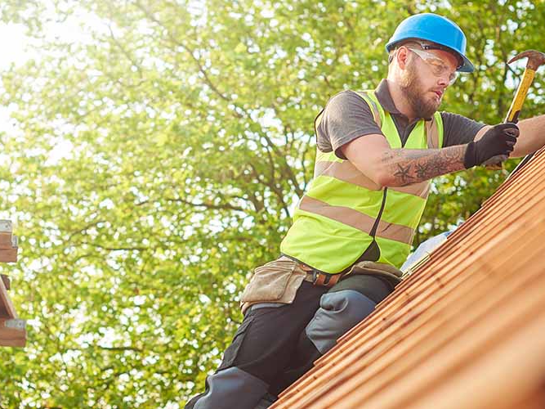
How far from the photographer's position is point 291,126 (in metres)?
15.6

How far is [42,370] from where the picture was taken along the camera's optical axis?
16.7m

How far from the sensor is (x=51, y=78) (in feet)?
57.3

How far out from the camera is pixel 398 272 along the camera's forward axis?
3667 millimetres

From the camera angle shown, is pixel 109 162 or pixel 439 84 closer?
pixel 439 84

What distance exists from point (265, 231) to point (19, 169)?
4472mm

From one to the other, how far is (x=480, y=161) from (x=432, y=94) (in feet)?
1.26

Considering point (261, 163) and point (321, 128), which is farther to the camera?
point (261, 163)

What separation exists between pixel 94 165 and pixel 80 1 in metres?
2.65

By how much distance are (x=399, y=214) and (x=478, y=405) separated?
333 cm

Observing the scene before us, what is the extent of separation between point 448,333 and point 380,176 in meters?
2.74

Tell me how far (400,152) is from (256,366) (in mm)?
819

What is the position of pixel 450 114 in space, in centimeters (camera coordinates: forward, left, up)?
(409, -65, 33)

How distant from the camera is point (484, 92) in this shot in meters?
15.0

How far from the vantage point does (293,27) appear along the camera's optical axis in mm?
15720

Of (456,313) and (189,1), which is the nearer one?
(456,313)

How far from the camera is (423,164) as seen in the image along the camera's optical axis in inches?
140

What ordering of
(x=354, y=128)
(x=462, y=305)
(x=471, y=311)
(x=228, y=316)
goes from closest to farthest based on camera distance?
1. (x=471, y=311)
2. (x=462, y=305)
3. (x=354, y=128)
4. (x=228, y=316)

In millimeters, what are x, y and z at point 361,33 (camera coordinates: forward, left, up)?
(14848, -1187, 2275)

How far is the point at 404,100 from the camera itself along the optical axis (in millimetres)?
3839

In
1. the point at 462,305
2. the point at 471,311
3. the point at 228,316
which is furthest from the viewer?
the point at 228,316

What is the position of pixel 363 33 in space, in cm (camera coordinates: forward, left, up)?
(1480, -121, 228)

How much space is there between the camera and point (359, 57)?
14234 mm
